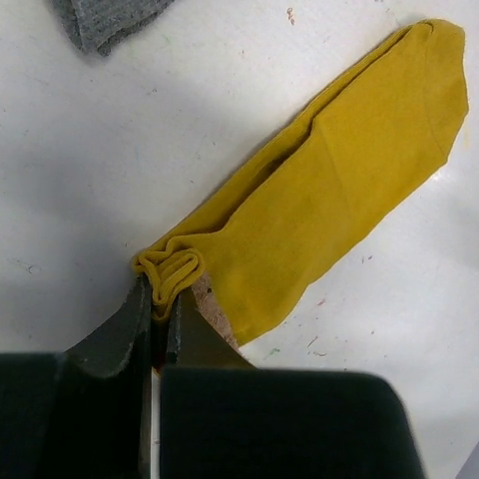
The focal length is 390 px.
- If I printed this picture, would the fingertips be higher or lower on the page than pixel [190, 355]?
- higher
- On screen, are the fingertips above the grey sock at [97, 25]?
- no
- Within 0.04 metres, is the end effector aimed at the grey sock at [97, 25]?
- no
